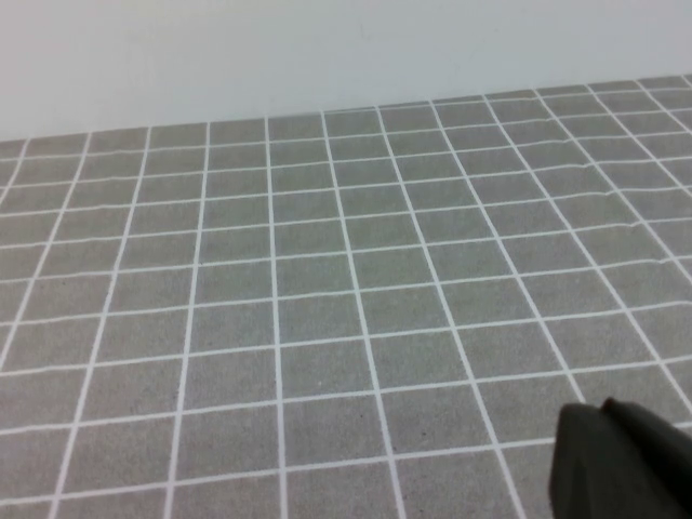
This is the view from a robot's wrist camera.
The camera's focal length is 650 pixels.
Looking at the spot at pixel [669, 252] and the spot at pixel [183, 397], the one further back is the spot at pixel [669, 252].
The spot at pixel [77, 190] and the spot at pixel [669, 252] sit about 0.382 meters from each other.
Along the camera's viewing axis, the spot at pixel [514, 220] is 0.413 meters out.
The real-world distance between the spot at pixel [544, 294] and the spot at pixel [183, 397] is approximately 0.195 meters.
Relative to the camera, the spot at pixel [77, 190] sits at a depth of 0.454 meters.
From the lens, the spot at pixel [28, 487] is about 0.270 meters away.
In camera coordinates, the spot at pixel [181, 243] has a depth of 0.402 meters.
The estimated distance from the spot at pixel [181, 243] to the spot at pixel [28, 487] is 0.171 meters.
